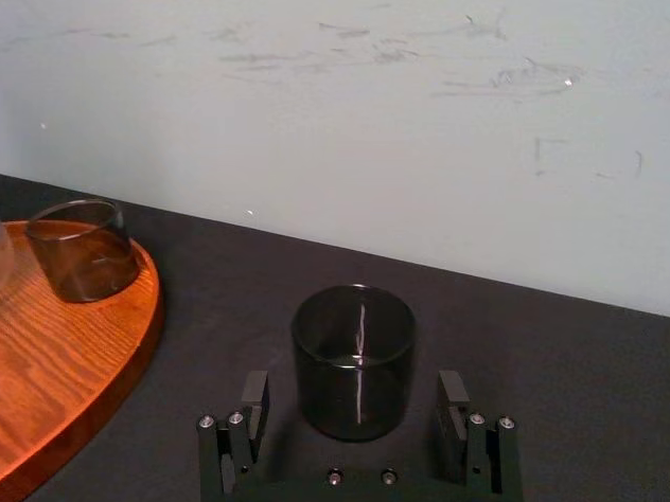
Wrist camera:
**please estimate depth for pixel 411,354
No need to be exact.**
The depth of pixel 411,354 is 8 inches.

**Is pixel 138,352 nearer to the camera than pixel 322,99, or the other way round?**
Out of pixel 322,99 and pixel 138,352, closest to the camera is pixel 138,352.

**Find the depth of pixel 656,376. No need to be exact.**
The distance from the camera to pixel 656,376 is 10 inches.

**Can you see whether pixel 341,57 or pixel 146,332 is farther from the camera?**
Comparing pixel 146,332 and pixel 341,57, the more distant object is pixel 341,57.

**how far away is pixel 181,321 from the camera in this shot
No need to be exact.**
The image puts pixel 181,321 at a depth of 12 inches.

**Pixel 146,332 to pixel 322,99, how far? No need to be exact.**
The real-world distance between pixel 146,332 and pixel 322,99 is approximately 9 inches.

